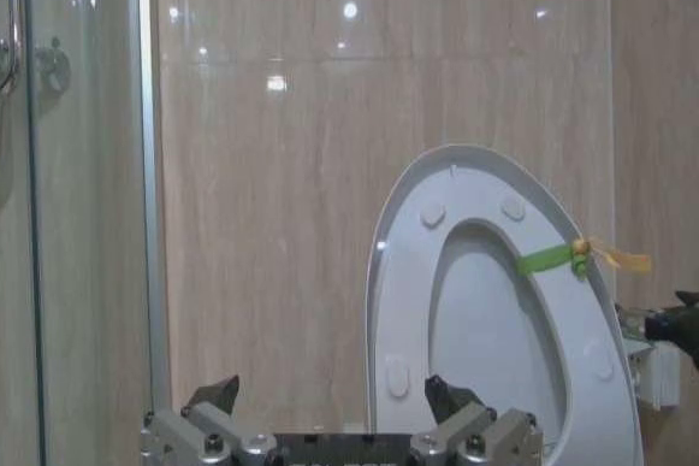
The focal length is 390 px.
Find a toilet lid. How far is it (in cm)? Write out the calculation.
Location: (534, 340)
Endpoints: (367, 345), (620, 338)
Apparent size = √((620 - 367)² + (345 - 338)²) = 253 px
Physical size ≈ 36.9 cm
Distance from the camera = focal length · physical size / apparent size = 390 · 36.9 / 253 = 56.9 cm
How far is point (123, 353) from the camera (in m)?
0.834
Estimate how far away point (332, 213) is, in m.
0.914
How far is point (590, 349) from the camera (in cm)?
56.7
